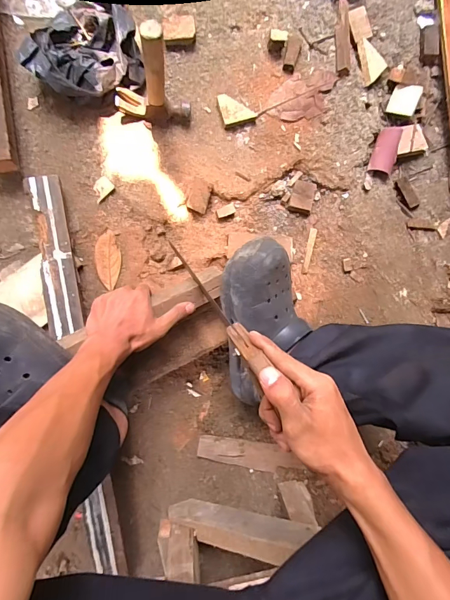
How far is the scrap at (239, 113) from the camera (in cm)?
68.2
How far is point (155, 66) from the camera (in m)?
0.543
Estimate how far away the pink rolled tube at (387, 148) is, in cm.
71.6
